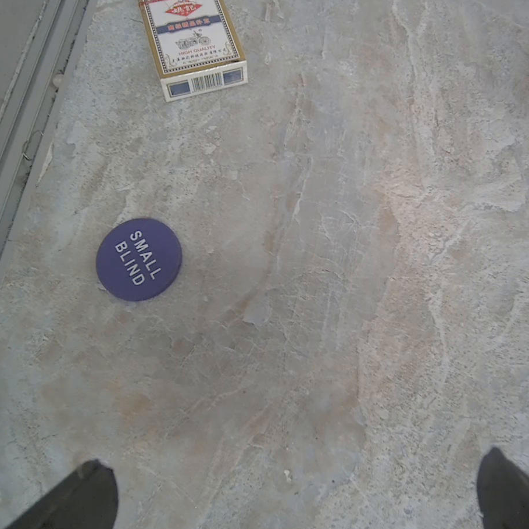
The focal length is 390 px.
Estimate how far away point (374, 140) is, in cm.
26.6
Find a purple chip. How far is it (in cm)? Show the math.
Position in the image: (138, 259)
Opposite edges: (96, 259), (182, 259)
Apparent size = 182 - 96 = 86 px
Actual size ≈ 4.8 cm
Distance from the camera = focal length · actual size / apparent size = 390 · 4.8 / 86 = 21.8 cm
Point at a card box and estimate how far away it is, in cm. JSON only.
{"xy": [190, 34], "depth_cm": 26.8}
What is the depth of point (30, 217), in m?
0.231
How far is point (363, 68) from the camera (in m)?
0.289
